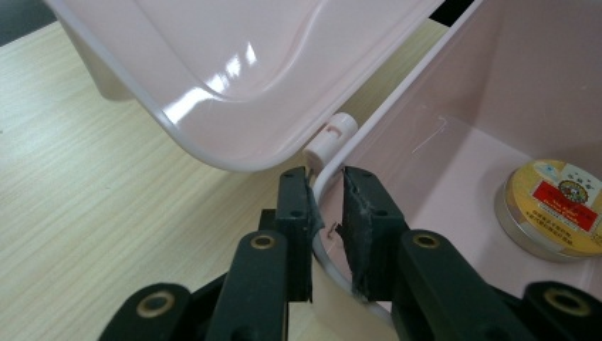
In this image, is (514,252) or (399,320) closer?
(399,320)

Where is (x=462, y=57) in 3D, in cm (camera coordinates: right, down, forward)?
(10.6, -7.5, 20.2)

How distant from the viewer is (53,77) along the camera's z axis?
0.297 metres

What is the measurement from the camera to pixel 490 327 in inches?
1.80

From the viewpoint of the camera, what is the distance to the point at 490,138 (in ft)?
0.817

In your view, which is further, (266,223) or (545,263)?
(545,263)

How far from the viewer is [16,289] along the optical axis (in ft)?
0.645

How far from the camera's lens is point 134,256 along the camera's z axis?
0.684 ft

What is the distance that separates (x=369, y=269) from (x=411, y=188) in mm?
170

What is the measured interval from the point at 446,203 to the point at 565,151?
9.4 centimetres

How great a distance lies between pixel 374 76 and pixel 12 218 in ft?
1.048

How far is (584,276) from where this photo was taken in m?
0.198

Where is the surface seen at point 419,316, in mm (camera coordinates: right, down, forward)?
(25, 31, 65)

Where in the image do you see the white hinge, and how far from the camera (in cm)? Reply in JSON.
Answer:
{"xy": [330, 135], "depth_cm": 9.7}

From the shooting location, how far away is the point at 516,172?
0.210 meters

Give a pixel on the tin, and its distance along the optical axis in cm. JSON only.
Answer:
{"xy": [554, 209], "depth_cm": 19.5}

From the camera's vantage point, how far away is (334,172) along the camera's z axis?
0.302 feet

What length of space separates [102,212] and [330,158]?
0.205 metres

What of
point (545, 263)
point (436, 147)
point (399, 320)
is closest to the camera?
point (399, 320)
